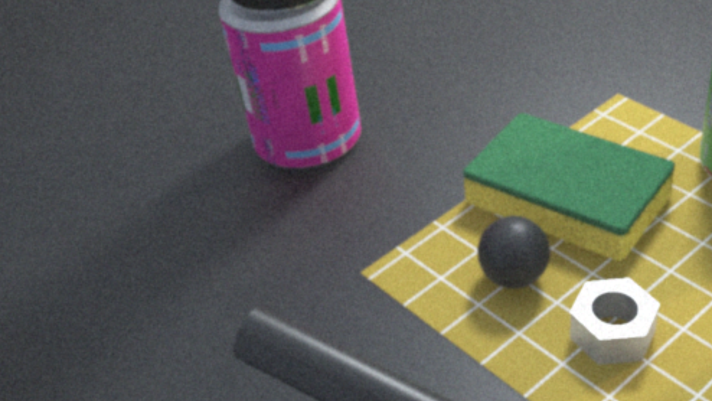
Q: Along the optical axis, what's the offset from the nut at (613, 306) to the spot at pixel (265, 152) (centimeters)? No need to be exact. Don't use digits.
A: thirteen centimetres
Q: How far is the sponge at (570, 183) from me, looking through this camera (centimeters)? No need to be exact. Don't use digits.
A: fifty-three centimetres
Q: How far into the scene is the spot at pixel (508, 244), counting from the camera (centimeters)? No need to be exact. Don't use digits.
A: forty-eight centimetres
